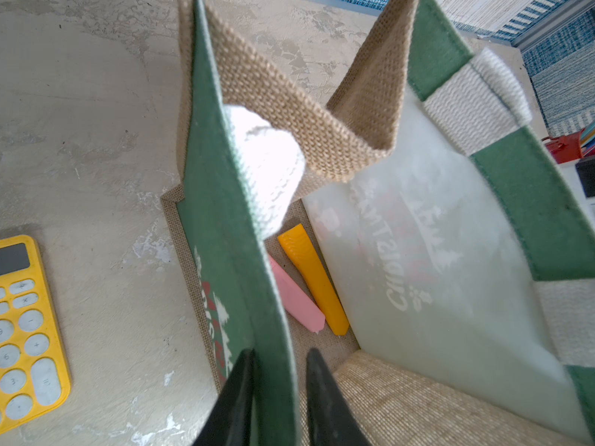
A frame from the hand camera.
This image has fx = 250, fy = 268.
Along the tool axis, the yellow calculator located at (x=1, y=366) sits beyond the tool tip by 2.6 in.
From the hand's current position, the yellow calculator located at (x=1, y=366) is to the left.
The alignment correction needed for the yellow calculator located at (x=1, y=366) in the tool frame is 8.8 in left and 4.0 in down.
